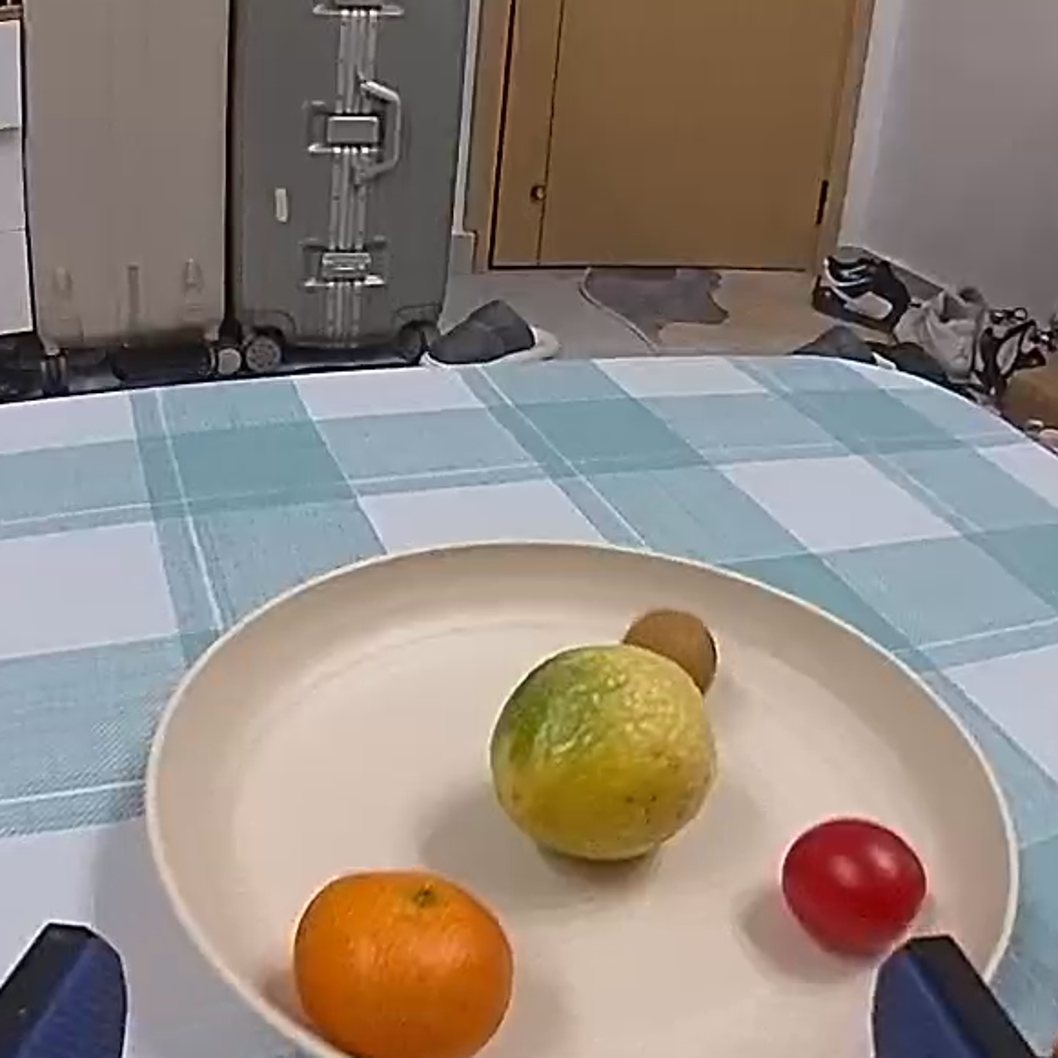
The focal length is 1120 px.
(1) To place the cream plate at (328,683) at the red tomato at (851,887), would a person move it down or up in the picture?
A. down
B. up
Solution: A
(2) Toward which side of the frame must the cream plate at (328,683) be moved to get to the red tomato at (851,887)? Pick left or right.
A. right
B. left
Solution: A
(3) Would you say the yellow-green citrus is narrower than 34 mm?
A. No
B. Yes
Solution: A
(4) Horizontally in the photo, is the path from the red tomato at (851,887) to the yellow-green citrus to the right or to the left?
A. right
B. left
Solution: B
